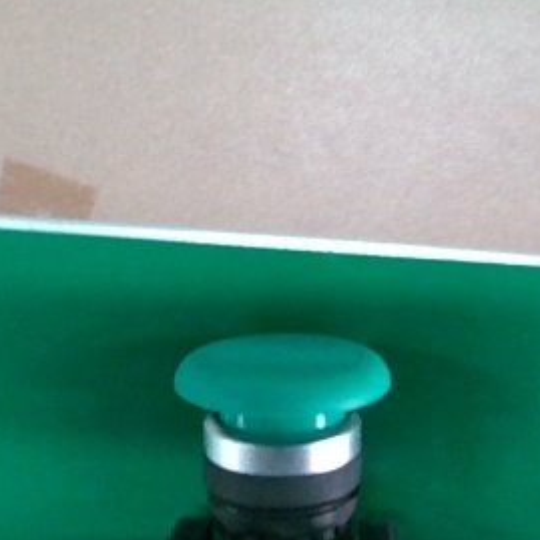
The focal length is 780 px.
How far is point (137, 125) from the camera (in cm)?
22.8
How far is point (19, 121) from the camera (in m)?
0.230
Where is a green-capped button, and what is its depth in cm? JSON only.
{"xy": [280, 388], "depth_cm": 13.2}
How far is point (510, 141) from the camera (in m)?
0.224
